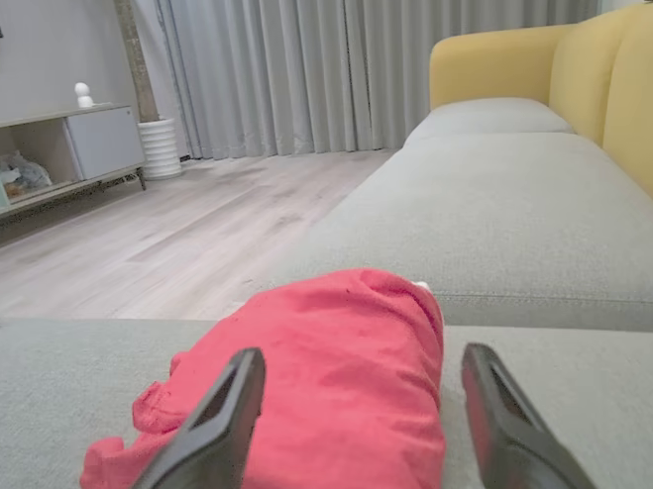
Seen from the camera, pixel column 53, row 167 lies at a depth of 2.7 meters.
Pixel column 267, row 88 is at a depth of 3.9 meters.
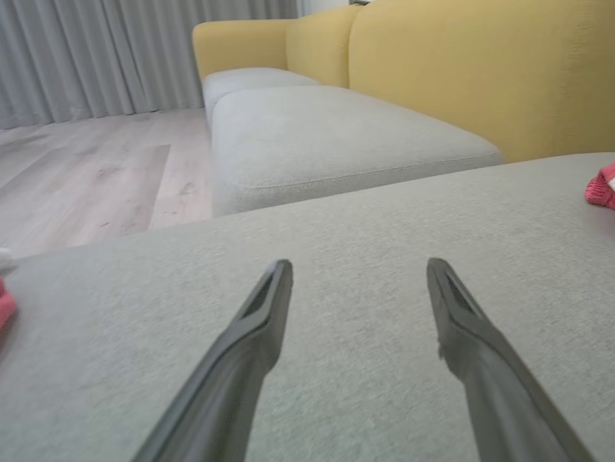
Seen from the camera, pixel column 425, row 131 lies at a depth of 0.7 meters.
Pixel column 484, row 58 is at a depth of 0.7 meters.
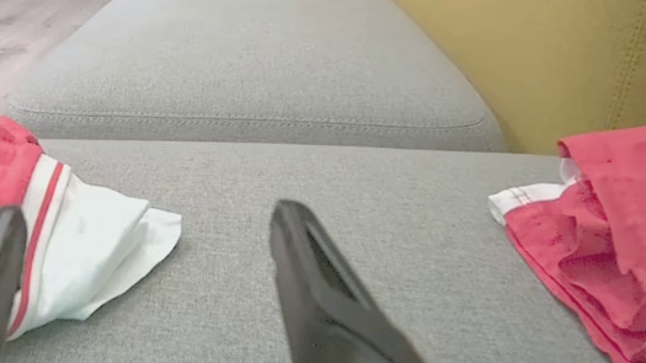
Seen from the camera, pixel column 193, row 310 lies at a depth of 0.3 meters.
Pixel column 220, row 298 is at a depth of 0.3 meters.
